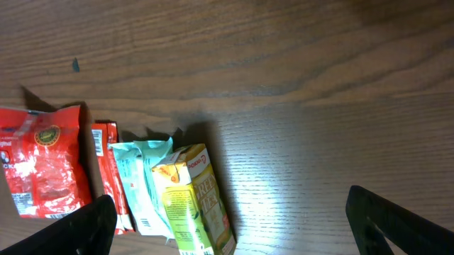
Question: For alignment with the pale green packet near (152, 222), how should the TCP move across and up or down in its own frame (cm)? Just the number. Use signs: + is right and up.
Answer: (-8.6, -14.4)

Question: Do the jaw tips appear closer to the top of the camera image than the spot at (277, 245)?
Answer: yes

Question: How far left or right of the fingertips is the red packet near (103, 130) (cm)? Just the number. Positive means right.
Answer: -15.0

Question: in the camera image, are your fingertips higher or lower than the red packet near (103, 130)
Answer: lower

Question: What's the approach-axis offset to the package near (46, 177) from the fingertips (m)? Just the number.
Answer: 0.155

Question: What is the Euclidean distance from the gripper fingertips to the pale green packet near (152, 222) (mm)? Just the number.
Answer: 210

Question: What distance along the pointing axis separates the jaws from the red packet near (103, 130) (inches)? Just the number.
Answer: 7.1

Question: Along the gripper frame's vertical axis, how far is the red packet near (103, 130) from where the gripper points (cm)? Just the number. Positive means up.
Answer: -5.0

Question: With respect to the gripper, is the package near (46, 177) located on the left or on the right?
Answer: left

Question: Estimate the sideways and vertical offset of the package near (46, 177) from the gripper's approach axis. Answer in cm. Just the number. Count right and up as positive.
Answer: (-22.0, -10.2)

